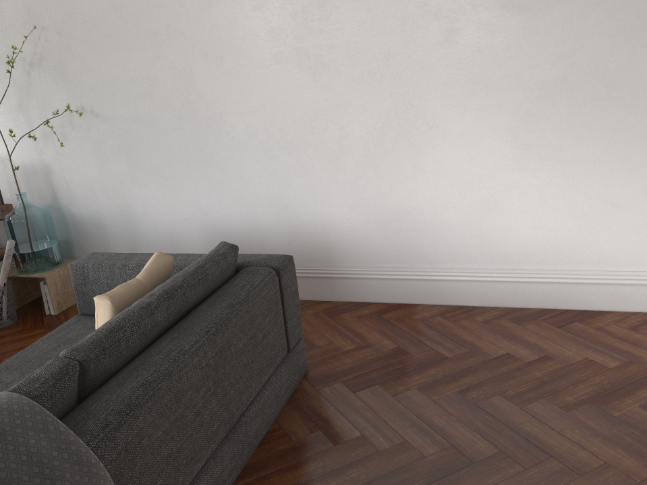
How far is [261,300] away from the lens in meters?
2.60

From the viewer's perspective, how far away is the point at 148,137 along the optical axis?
4055 mm

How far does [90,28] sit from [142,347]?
8.88 ft

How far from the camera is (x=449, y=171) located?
350 cm

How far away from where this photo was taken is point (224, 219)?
407 cm

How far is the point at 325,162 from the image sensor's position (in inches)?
146

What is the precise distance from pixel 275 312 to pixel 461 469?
104cm

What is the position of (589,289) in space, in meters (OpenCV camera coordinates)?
(1.53, 0.27, 3.45)

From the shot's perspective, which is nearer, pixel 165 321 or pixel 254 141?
pixel 165 321

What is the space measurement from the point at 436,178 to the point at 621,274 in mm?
1164

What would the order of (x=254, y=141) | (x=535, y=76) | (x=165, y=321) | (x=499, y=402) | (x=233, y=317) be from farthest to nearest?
1. (x=254, y=141)
2. (x=535, y=76)
3. (x=499, y=402)
4. (x=233, y=317)
5. (x=165, y=321)

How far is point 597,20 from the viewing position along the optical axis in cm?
304

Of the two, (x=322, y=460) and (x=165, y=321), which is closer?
(x=165, y=321)

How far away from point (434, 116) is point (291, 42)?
3.10ft

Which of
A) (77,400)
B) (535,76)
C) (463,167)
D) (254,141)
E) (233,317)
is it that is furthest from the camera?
(254,141)

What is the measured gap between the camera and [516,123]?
3307 mm

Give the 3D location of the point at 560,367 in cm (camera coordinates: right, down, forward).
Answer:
(115, 61, 292)

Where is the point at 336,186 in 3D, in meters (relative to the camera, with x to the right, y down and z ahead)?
(0.08, -0.35, 3.75)

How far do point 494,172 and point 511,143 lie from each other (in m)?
0.18

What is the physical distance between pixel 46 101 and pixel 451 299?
3099 millimetres

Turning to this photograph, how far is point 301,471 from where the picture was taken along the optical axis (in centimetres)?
236

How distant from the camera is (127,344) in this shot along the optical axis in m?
1.99

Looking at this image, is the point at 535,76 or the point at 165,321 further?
the point at 535,76
